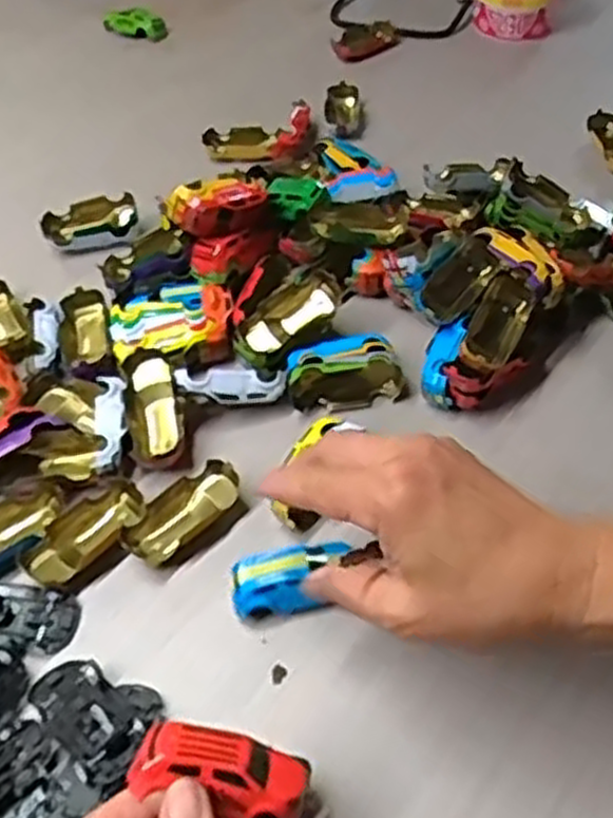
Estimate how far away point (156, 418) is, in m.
0.47
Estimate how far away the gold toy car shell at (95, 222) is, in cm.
59.3
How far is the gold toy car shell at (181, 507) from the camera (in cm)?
43.8
